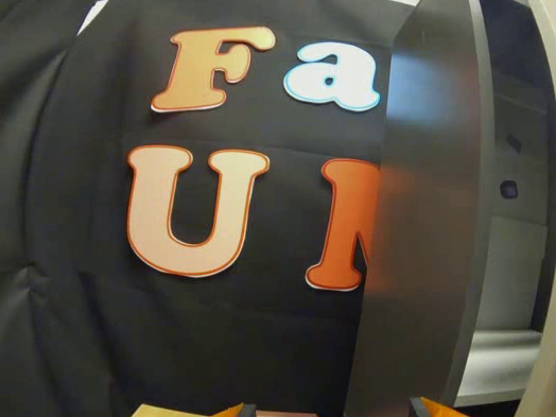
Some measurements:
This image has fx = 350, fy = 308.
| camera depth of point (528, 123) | 57.7cm. |
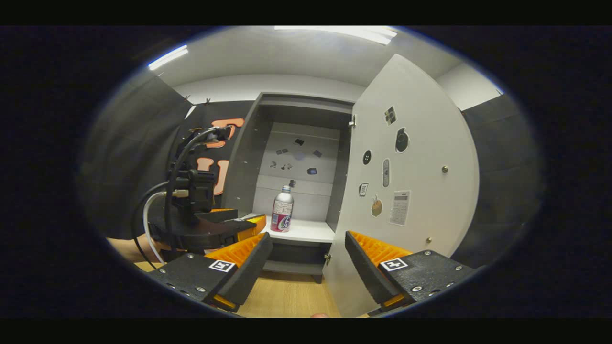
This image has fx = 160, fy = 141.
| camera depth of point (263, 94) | 29.8cm. |
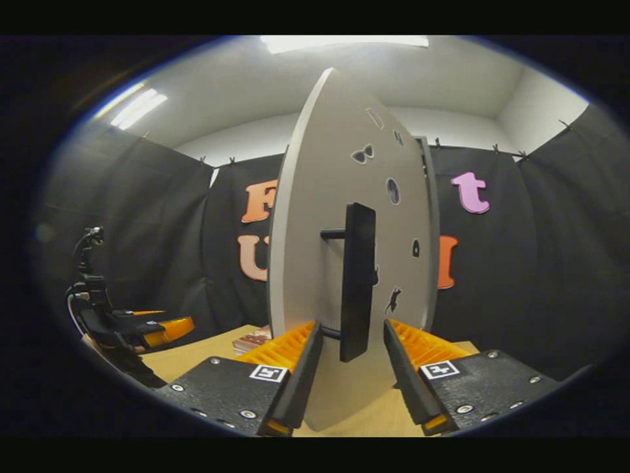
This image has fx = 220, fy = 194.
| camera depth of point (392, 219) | 26.0cm. |
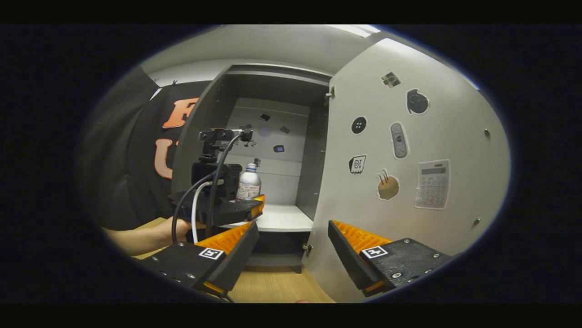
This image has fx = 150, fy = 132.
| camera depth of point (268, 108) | 35.4cm. |
